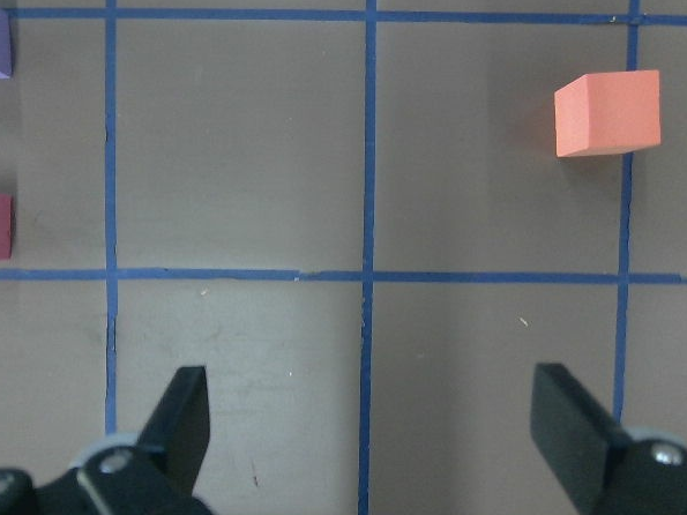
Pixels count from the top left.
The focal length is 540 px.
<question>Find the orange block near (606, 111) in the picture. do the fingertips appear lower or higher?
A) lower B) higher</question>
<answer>A</answer>
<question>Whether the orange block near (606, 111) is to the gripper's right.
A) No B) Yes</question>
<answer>B</answer>
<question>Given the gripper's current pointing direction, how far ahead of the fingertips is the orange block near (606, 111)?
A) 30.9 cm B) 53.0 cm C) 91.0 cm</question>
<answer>A</answer>
